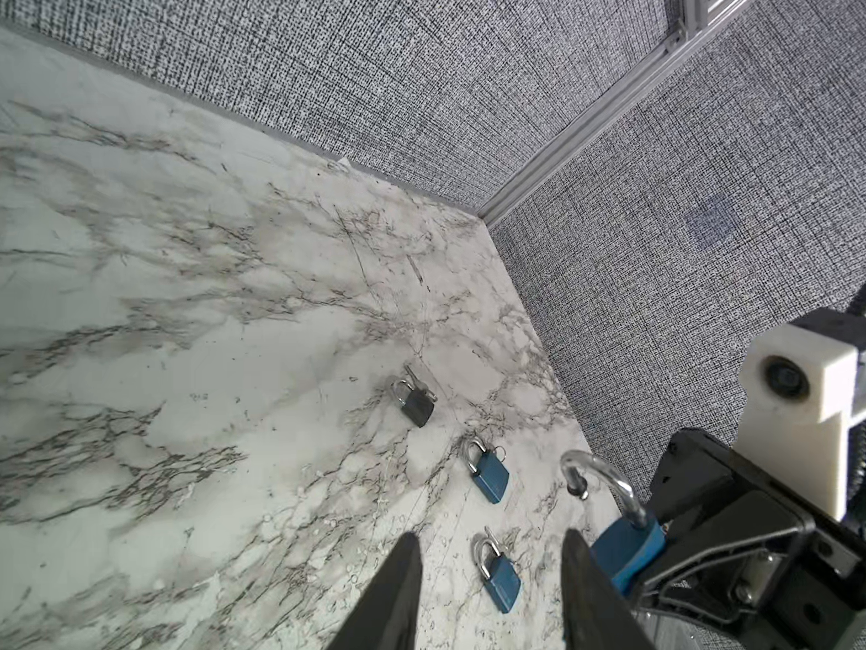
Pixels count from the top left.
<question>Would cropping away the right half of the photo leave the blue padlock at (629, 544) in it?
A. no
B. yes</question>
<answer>A</answer>
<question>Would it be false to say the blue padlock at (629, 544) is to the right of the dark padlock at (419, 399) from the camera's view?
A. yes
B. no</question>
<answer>B</answer>
